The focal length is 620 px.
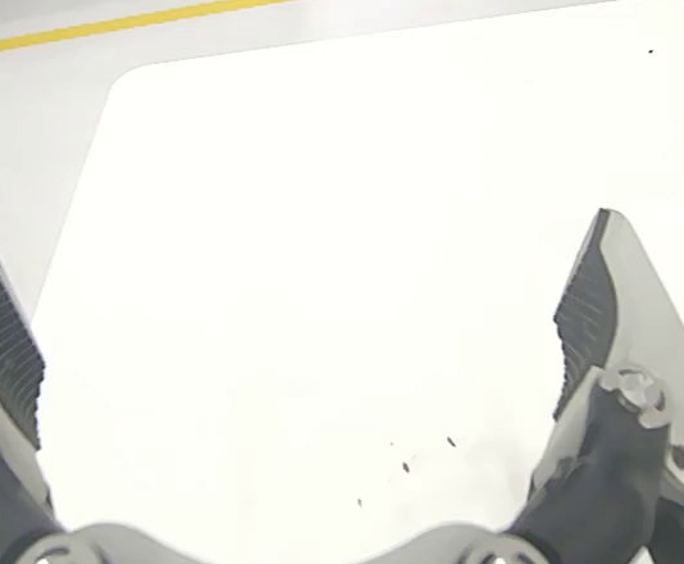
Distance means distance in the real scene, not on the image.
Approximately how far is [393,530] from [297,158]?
23.0cm

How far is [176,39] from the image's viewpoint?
185.0cm

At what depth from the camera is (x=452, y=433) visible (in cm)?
29.2

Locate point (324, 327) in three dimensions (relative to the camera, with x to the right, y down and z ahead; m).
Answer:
(-0.009, 0.023, 0.329)

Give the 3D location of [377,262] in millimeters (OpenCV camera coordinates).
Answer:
(20, -11, 349)

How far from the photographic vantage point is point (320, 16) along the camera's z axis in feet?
6.07

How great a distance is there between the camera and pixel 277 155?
40.6 cm

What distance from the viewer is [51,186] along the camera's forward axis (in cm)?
150.2

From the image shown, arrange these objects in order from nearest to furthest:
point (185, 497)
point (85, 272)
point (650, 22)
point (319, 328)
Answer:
1. point (185, 497)
2. point (319, 328)
3. point (85, 272)
4. point (650, 22)

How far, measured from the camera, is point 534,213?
0.35m

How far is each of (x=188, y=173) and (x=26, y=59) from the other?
1.87 meters

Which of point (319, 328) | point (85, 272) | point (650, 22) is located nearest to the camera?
point (319, 328)

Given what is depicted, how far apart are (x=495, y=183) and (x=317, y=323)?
0.456 ft

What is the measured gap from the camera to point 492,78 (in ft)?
1.42

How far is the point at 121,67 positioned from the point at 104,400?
172.1 cm

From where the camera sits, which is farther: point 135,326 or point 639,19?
point 639,19

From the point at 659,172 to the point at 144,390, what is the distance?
1.031 feet

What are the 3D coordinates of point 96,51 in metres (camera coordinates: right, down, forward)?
(-0.793, -0.735, 1.845)

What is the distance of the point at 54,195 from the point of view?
4.849 ft

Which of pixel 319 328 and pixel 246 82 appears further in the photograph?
pixel 246 82

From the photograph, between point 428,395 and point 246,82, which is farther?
point 246,82

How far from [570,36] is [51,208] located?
1338 mm

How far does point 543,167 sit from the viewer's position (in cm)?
37.5
